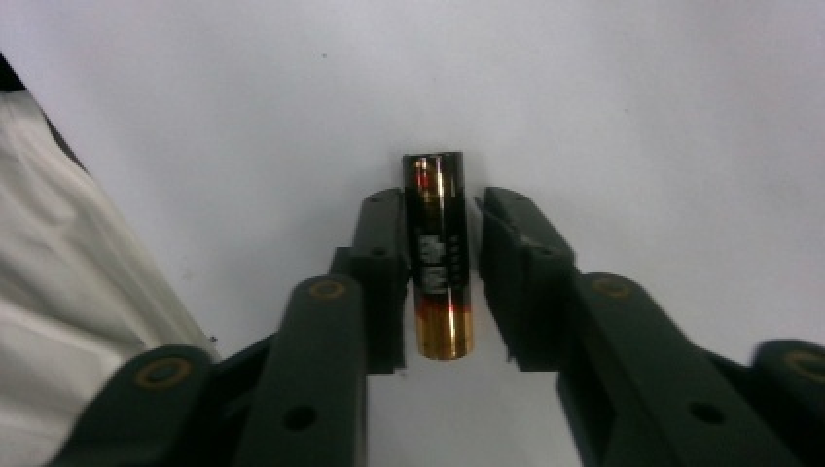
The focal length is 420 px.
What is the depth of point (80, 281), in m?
0.203
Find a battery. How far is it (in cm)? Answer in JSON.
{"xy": [434, 170], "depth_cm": 8.5}
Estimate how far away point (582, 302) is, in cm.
6.8
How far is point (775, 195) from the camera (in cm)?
10.4
